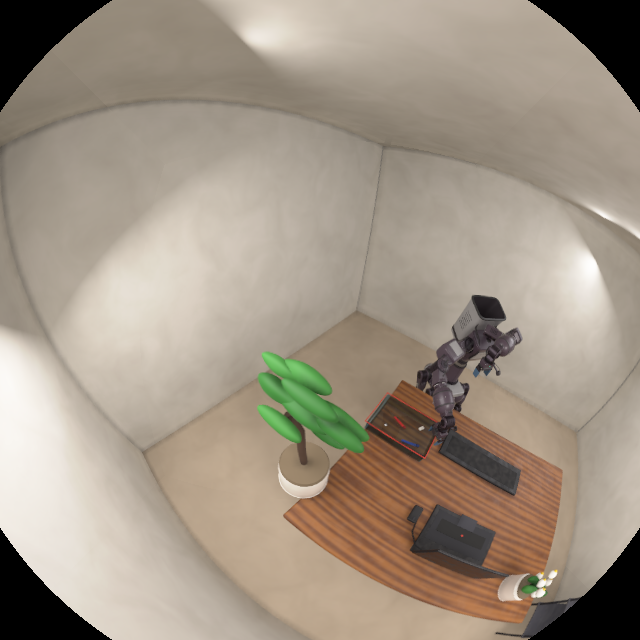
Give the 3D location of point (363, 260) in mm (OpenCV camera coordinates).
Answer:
(637, -871, 3251)

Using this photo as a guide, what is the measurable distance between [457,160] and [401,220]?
3.642 feet

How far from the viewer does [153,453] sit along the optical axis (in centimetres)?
152.5

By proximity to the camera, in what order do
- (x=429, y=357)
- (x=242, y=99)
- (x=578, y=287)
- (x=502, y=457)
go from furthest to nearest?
(x=429, y=357)
(x=578, y=287)
(x=502, y=457)
(x=242, y=99)

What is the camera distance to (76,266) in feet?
2.372

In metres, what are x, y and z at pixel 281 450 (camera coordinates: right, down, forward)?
(-0.348, 1.179, 1.830)

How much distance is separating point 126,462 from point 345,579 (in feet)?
5.957

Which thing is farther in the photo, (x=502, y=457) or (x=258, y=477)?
(x=258, y=477)

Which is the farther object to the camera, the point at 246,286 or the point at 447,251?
the point at 447,251

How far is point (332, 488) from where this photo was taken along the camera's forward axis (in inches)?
39.41

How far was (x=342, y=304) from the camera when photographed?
10.953ft

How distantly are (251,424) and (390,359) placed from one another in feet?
6.253

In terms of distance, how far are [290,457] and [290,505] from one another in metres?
0.993

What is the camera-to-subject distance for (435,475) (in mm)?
1041

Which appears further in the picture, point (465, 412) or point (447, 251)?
point (447, 251)

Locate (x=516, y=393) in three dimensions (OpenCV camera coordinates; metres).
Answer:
(2.857, 1.069, 2.360)

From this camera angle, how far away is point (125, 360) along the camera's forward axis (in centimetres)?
118.7

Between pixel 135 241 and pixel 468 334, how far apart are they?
2.388 m

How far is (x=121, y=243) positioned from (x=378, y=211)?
9.591 feet

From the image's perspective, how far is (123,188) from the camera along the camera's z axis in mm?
773

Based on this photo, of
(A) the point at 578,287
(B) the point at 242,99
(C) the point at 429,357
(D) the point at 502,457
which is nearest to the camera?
(B) the point at 242,99

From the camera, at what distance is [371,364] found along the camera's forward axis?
2826mm

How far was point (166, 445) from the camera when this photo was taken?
5.362 feet
